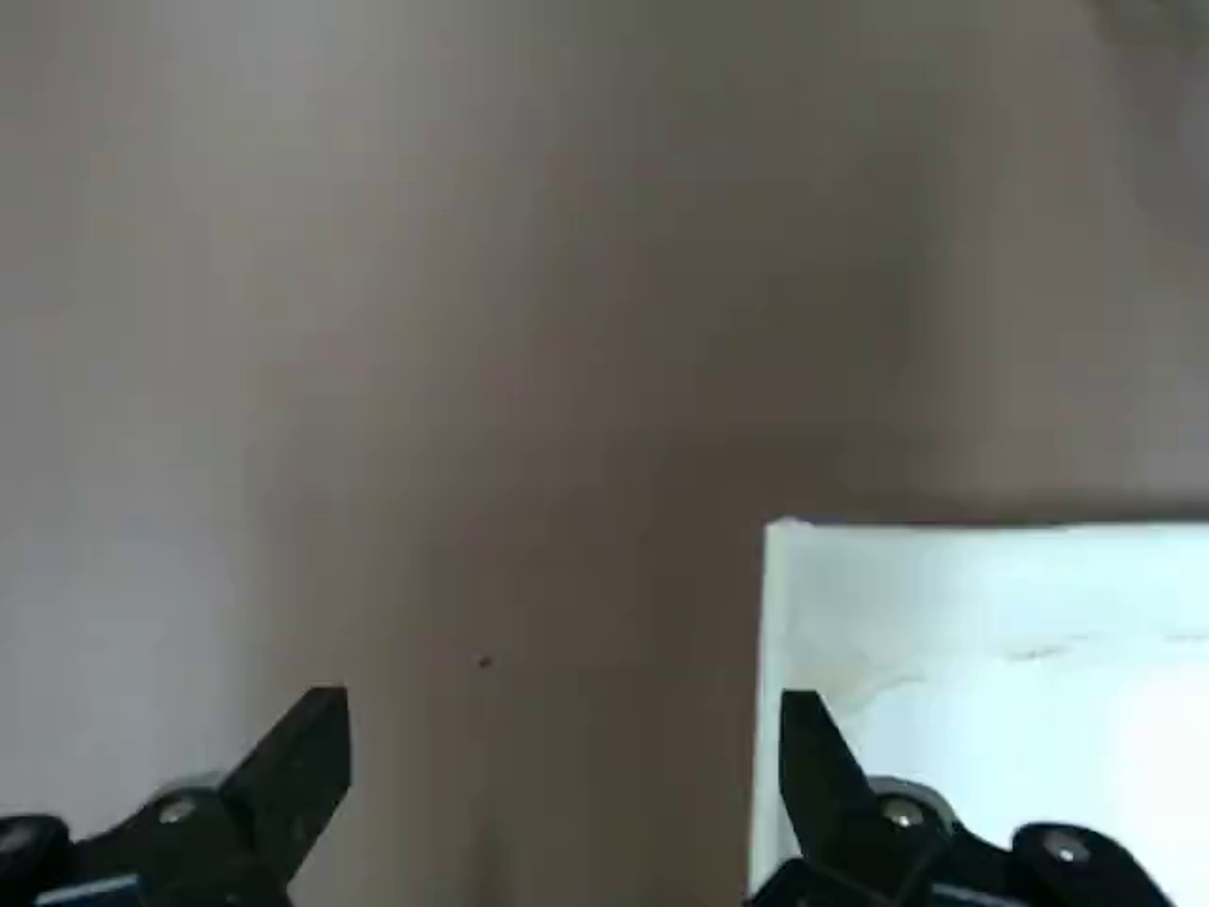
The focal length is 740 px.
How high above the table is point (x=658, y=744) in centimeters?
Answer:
approximately 0.0 cm
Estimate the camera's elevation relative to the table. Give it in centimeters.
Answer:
approximately 24.6 cm
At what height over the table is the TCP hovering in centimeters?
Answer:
approximately 9.1 cm
